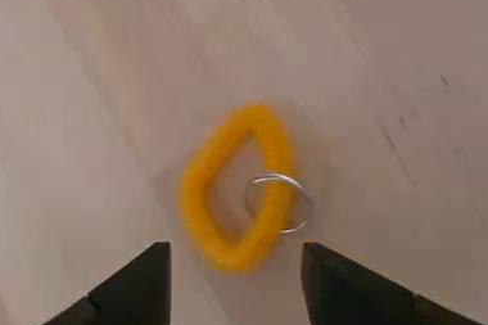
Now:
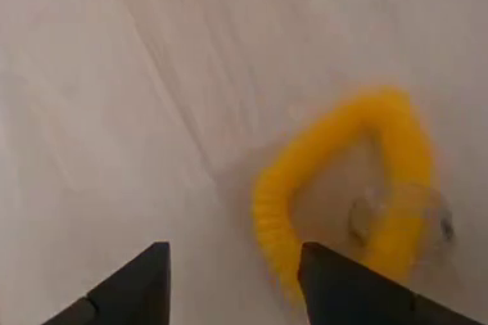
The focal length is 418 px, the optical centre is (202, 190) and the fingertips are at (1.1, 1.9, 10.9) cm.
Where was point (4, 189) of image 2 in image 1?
out of view
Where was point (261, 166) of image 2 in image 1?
[182, 169]
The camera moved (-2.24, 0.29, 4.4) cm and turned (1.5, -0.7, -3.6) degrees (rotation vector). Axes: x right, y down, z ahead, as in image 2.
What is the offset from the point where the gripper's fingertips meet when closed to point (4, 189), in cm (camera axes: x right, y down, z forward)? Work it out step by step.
Match in image 1: out of view, so can't triangulate
Depth ~ 14.6 cm
Right of the camera = (x - centre x) * depth / focal length = (4 - 202) * 14.6 / 418 = -6.9 cm
Down from the camera = (y - centre y) * depth / focal length = (189 - 190) * 14.6 / 418 = 0.0 cm
Offset = (right, down, depth) - fingertips = (-6.9, 0.0, 14.6) - (1.1, 1.9, 10.9) = (-8.0, -1.9, 3.7) cm
Between the fingers? no
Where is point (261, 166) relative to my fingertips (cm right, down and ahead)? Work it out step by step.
Match in image 1: (182, 169)
Lens distortion: small
Corrected for the turn = (182, 169) rotated by (-1.5, 0.7, 3.6) degrees = (188, 179)
Disparity in x = 188 - 261 = -73 px
Pixels from centre = 188 - 202 = -14 px
Depth = (focal length * move right - pixels from centre * move ahead) / disparity = (418 * (-2.24) - (-14) * 4.4) / (-73) = (-936.32 - (-61.6)) / (-73) = -874.72 / (-73) = 12.0 cm
Right of the camera = (x - centre x) * depth / focal length = (261 - 202) * 12.0 / 418 = 1.7 cm
Down from the camera = (y - centre y) * depth / focal length = (166 - 190) * 12.0 / 418 = -0.7 cm
Offset = (right, down, depth) - fingertips = (1.7, -0.7, 12.0) - (1.1, 1.9, 10.9) = (0.6, -2.6, 1.1) cm
Between the fingers? no
